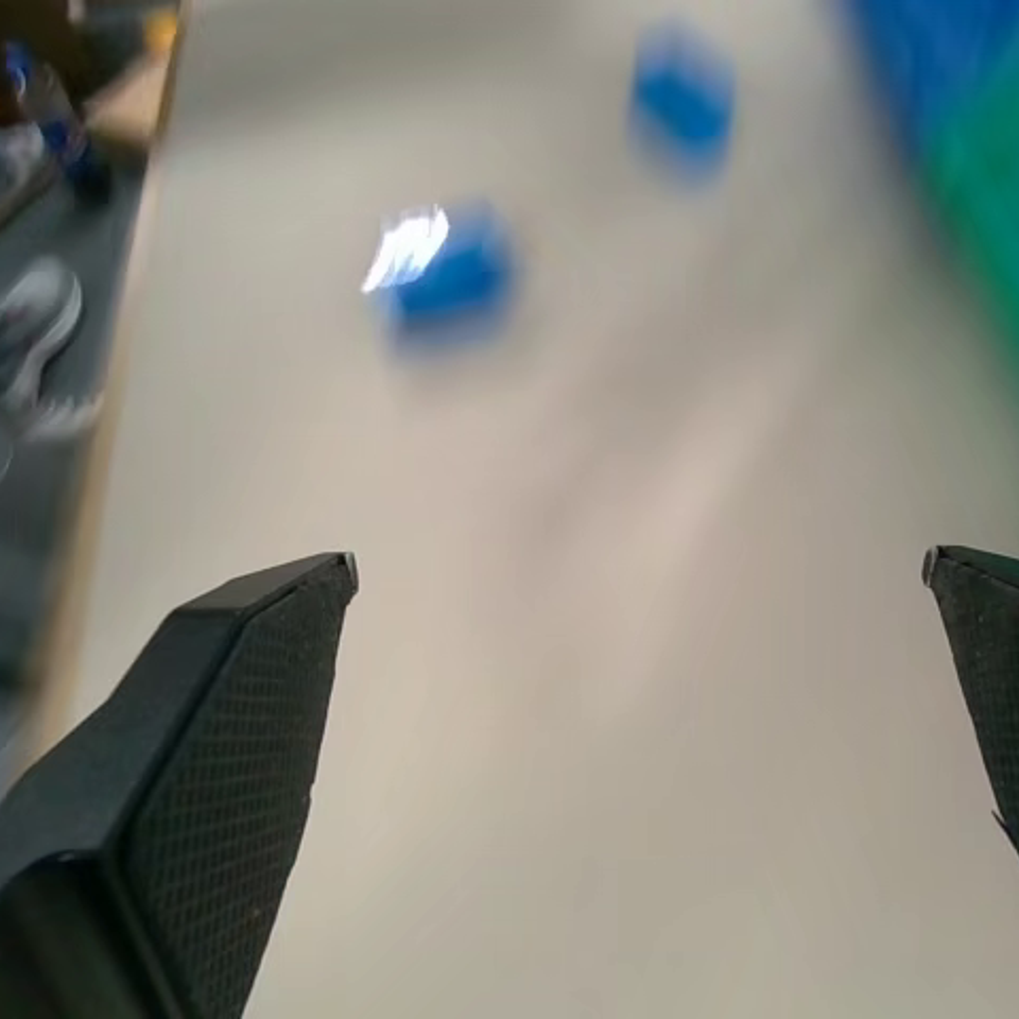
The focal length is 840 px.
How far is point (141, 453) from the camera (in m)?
0.220
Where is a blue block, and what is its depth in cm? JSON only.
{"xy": [440, 264], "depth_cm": 24.1}
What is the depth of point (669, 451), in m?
0.215
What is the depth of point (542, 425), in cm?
22.1
